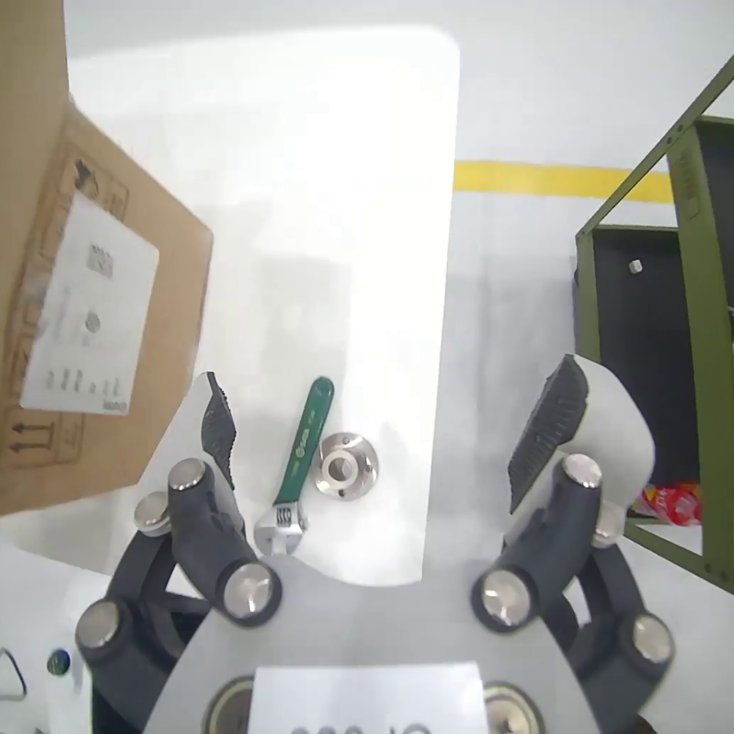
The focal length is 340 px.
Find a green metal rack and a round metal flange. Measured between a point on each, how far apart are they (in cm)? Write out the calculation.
Green metal rack: at (709, 356), depth ~ 43.1 cm
Round metal flange: at (348, 466), depth ~ 28.8 cm
Gap in the image plane ~ 47.3 cm
Depth gap = 43.1 - 28.8 = 14.3 cm
Distance = sqrt(gap in the image plane**2 + depth gap**2) = sqrt(47.3**2 + 14.3**2) = 49.4 cm
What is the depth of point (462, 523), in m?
0.842
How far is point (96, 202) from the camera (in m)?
0.210
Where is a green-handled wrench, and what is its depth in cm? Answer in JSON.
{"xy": [303, 454], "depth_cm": 28.6}
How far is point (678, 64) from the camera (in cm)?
103.7
